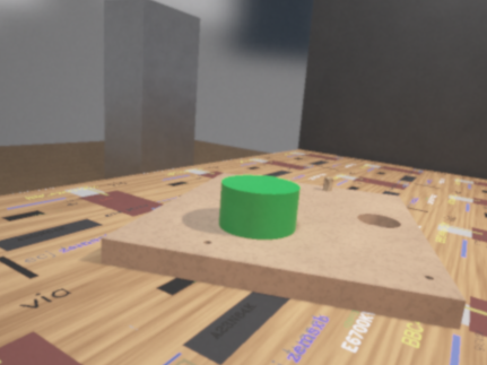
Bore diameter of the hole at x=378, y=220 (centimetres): 3.5
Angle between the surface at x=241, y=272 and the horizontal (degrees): 90
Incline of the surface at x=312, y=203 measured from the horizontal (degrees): 0
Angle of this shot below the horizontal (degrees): 13
